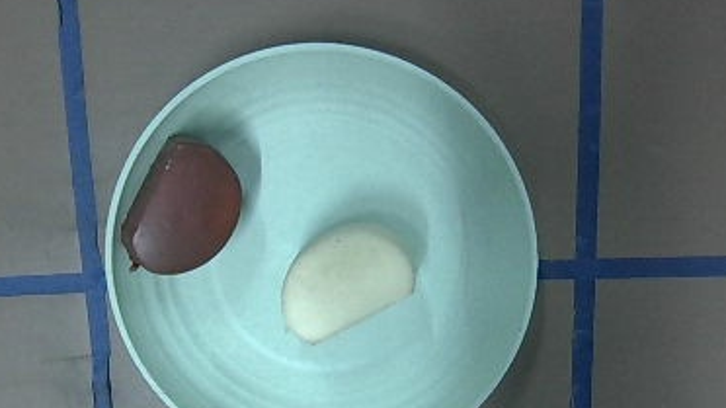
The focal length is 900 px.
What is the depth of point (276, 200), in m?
0.43
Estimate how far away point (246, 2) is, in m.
0.42
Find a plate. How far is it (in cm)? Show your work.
Pixel: (338, 133)
Endpoints: (107, 275), (535, 239)
Size in the image = √((535 - 107)² + (275 - 239)²) = 430 px
Physical size ≈ 19.7 cm
Depth = focal length · physical size / size in the image = 900 · 19.7 / 430 = 41.2 cm
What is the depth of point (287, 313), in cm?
40.4
